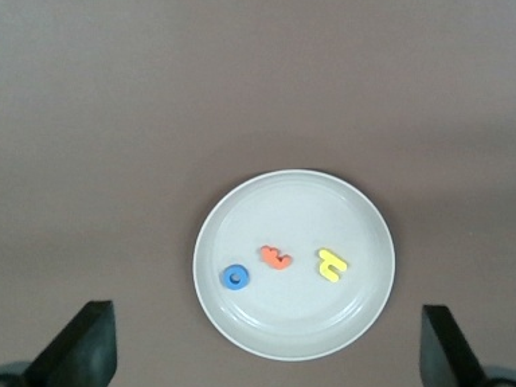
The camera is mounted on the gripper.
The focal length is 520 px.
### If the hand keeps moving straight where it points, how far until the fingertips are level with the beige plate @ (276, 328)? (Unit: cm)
35.2 cm forward.

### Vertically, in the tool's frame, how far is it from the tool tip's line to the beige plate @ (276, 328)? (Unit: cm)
You need 19.0 cm down.

